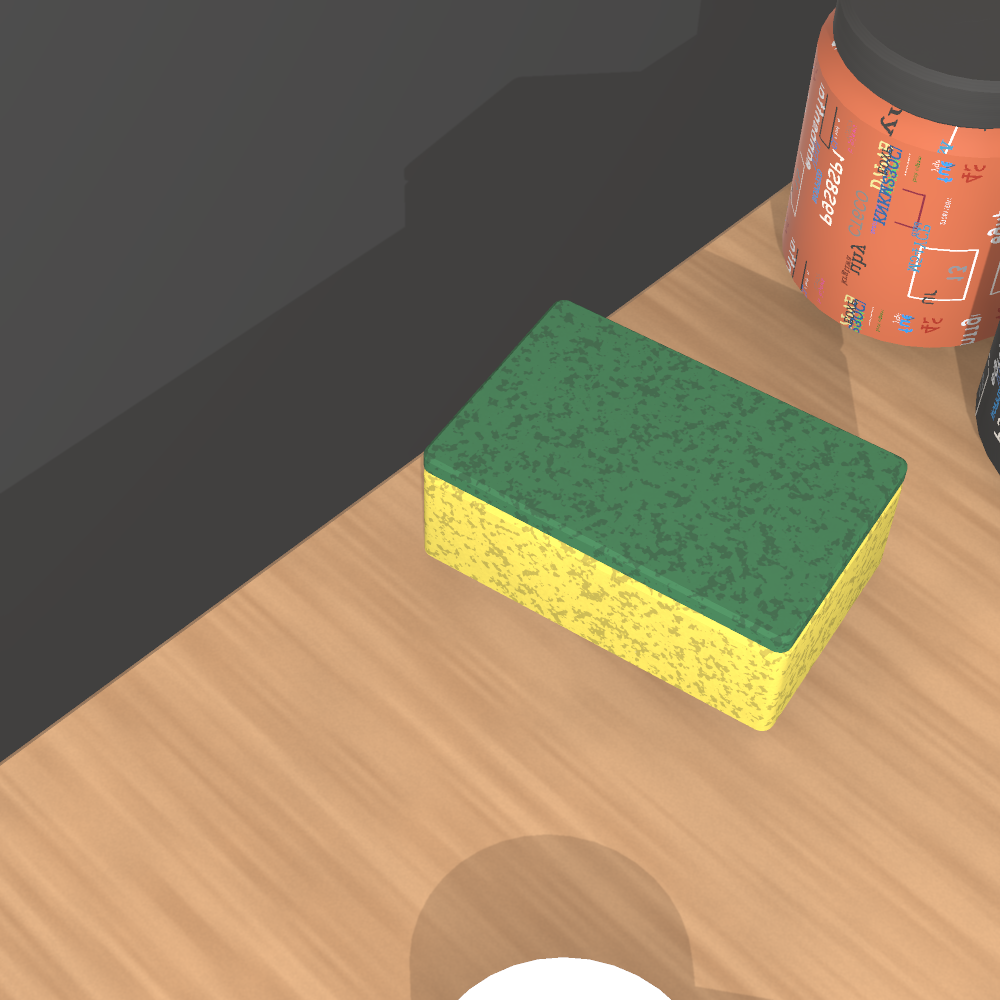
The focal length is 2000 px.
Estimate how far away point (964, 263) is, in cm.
52.3
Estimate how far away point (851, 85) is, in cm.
50.5
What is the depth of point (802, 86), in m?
0.853
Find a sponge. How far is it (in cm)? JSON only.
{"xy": [660, 509], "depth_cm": 46.7}
